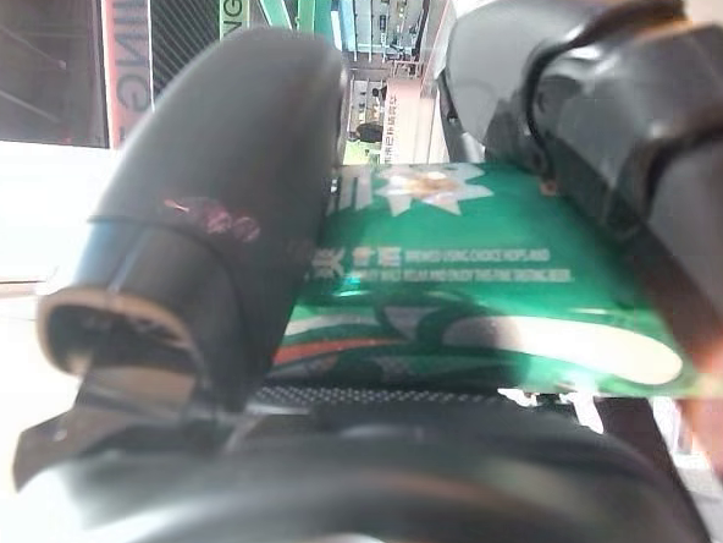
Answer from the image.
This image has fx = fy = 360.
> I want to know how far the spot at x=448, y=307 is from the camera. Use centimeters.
The camera is separated from the spot at x=448, y=307 by 6.9 cm.
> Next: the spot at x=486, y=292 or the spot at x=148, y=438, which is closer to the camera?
Comparing how far the spot at x=486, y=292 and the spot at x=148, y=438 are from the camera, the nearer is the spot at x=148, y=438.
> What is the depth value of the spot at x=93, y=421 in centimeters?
Seen from the camera, the spot at x=93, y=421 lies at a depth of 4.8 cm.
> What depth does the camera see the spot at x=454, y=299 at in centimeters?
In this image, the depth of the spot at x=454, y=299 is roughly 6.8 cm.
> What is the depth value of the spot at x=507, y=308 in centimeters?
The camera's distance to the spot at x=507, y=308 comes out to 6.9 cm.
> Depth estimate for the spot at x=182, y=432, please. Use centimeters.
The range from the camera to the spot at x=182, y=432 is 5.0 cm.
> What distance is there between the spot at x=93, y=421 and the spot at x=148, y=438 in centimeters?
The segment joining the spot at x=93, y=421 and the spot at x=148, y=438 has a length of 0.8 cm.
